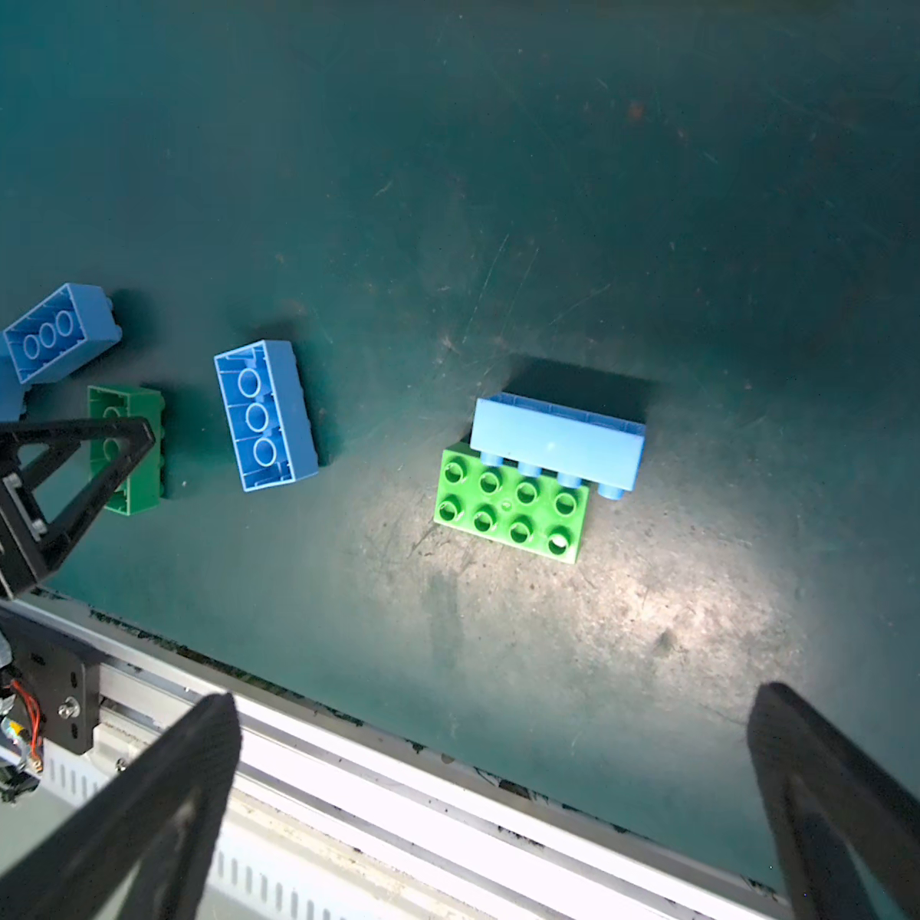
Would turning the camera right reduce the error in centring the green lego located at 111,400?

no

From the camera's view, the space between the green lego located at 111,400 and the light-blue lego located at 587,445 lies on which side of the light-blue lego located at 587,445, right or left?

left

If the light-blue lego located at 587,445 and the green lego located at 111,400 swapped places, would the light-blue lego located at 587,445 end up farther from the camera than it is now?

yes

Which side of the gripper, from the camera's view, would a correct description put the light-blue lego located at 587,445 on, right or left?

right

